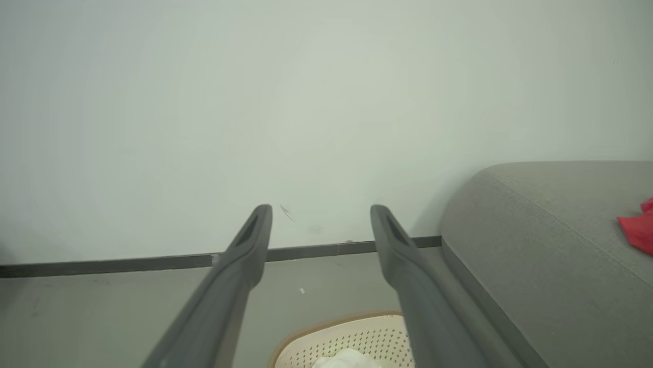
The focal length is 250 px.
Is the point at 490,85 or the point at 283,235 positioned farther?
the point at 283,235

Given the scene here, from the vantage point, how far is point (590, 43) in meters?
0.538

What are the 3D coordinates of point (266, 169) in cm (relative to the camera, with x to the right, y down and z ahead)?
(-14.0, -1.9, 58.5)

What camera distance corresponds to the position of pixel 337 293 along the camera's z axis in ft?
2.117

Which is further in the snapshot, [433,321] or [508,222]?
[508,222]

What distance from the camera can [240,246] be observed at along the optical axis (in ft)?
0.279

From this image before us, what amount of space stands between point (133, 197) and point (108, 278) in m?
0.253

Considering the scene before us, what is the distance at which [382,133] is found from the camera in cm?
58.4

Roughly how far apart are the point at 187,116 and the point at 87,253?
475 mm

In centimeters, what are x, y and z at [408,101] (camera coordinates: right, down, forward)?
(18.4, -16.9, 55.3)

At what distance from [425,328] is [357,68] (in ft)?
1.683

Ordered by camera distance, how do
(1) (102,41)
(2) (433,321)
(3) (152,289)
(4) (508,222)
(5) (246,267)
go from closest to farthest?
(2) (433,321) → (5) (246,267) → (1) (102,41) → (4) (508,222) → (3) (152,289)

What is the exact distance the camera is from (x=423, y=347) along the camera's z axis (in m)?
0.061

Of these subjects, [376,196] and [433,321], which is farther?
[376,196]

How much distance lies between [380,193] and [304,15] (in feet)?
1.462

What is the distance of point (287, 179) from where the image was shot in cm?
60.7

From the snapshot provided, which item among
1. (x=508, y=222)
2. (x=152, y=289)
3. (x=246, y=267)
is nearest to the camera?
(x=246, y=267)

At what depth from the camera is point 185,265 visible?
2.217 feet

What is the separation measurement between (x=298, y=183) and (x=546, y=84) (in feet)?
2.100

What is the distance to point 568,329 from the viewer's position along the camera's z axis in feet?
1.240

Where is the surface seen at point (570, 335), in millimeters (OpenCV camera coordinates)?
(392, 251, 376)

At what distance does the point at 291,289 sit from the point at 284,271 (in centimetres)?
6.1

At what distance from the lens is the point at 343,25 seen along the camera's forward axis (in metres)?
0.459
